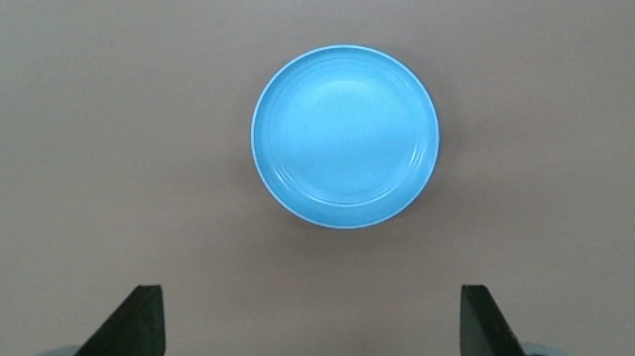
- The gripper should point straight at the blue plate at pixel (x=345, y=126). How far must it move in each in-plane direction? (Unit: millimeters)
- 10mm right and 6mm up
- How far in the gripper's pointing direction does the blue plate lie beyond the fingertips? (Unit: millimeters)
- 386mm
